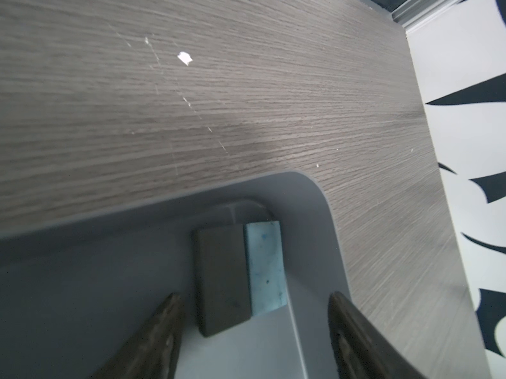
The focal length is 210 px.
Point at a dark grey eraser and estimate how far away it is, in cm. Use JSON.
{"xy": [221, 270], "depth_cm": 10.0}
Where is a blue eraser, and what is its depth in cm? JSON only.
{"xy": [261, 234], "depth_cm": 11.5}
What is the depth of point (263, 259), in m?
0.114
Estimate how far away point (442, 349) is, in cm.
26.0
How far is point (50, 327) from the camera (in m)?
0.073
